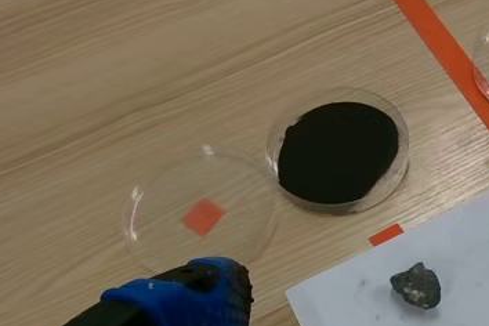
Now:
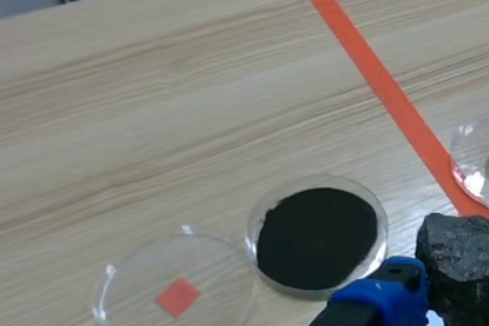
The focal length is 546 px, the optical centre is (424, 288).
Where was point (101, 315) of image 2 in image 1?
[132, 236]
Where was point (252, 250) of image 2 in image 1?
[273, 168]
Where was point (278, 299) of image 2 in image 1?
[301, 214]
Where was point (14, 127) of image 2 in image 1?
[37, 56]
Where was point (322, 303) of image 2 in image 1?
[345, 217]
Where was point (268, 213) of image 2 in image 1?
[288, 130]
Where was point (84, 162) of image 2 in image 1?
[106, 87]
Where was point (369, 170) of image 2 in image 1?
[389, 81]
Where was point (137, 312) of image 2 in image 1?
[166, 232]
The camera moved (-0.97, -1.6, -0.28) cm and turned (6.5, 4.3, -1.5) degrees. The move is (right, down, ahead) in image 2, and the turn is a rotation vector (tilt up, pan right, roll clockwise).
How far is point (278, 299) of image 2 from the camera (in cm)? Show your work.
In image 1: (301, 214)
Lens distortion: small
Without the rotation = (301, 214) rotated by (-6.5, -4.3, 1.5) degrees = (260, 272)
Parallax in y = 272 − 299 = -27 px
Pixels from centre = 272 − 288 = -16 px
Depth = (focal length × move down − pixels from centre × move ahead) / parallax = (546 × (-1.6) − (-16) × (-0.28)) / (-27) = (-873.6 − 4.48) / (-27) = -878.08 / (-27) = 32.5 cm
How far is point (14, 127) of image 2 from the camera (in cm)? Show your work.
In image 1: (37, 56)
Lens distortion: too large to triangulate
Estimated depth ≈ 38.3 cm
